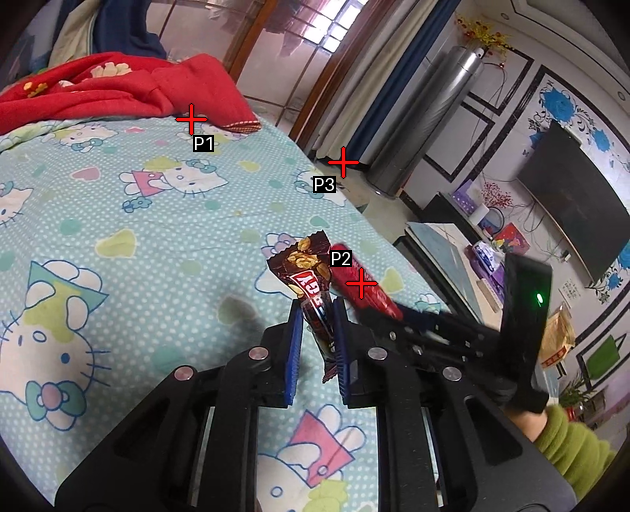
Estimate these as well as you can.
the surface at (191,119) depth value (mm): 344
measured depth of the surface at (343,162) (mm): 2161
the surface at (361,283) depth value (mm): 208
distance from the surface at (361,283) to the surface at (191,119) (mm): 393
